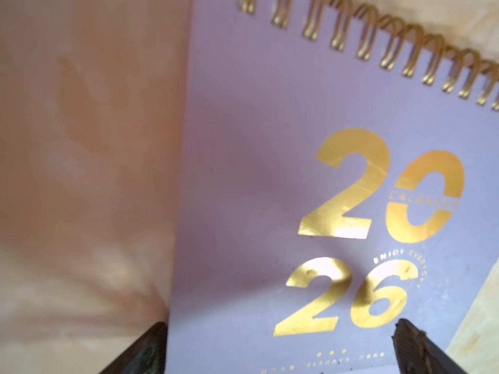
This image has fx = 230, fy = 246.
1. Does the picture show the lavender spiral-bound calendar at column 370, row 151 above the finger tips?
yes
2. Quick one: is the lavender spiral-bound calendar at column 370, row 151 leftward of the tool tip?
no
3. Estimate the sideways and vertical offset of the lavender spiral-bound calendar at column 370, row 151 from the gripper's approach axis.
right by 3.3 centimetres / up by 6.6 centimetres
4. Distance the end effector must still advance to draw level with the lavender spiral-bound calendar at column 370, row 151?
1.9 centimetres
